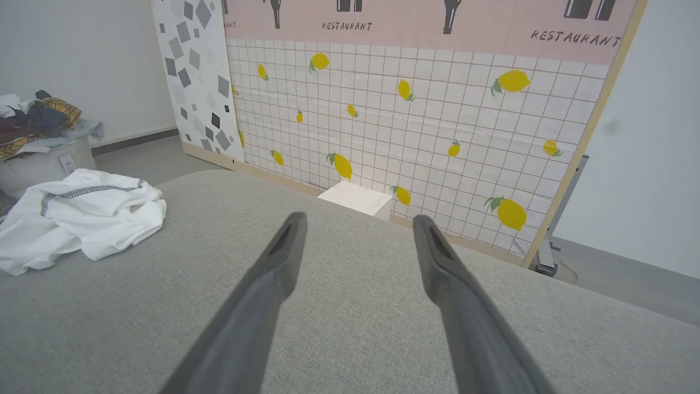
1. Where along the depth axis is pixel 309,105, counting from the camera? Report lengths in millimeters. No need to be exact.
1029
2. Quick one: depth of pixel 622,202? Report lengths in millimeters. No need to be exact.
787
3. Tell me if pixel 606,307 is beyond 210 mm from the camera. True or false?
True.
